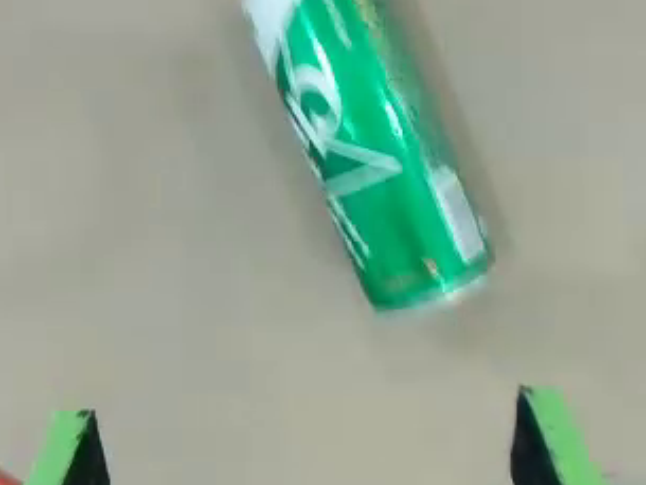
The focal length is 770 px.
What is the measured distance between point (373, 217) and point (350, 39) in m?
0.063

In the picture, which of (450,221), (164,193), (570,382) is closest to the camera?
(450,221)

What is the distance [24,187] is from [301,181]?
149 mm

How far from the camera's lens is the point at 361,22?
0.860 feet

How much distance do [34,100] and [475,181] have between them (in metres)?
0.216

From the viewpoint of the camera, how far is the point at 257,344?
35.2cm

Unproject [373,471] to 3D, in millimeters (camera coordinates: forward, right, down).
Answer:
(350, 25, 108)

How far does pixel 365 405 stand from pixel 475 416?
50 mm

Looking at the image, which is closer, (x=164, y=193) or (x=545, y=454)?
(x=545, y=454)

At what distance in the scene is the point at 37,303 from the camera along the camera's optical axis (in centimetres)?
38.3

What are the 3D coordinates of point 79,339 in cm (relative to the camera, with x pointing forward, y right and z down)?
(38.1, -12.5, 5.2)

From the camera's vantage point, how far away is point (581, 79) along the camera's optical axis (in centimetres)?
28.7

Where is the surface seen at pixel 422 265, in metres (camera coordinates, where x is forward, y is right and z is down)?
(0.271, 0.035, 0.009)

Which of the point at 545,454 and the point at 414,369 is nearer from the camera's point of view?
the point at 545,454

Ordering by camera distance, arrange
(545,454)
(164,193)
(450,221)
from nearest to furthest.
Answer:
(545,454)
(450,221)
(164,193)

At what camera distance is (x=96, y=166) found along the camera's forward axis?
0.355 meters

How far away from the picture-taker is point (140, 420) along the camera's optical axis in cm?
38.0

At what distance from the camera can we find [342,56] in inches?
10.32

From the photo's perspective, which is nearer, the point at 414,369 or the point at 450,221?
the point at 450,221

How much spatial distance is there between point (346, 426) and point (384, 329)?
52mm

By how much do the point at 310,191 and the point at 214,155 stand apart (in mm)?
47

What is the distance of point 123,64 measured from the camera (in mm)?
340

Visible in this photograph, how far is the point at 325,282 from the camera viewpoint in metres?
0.336
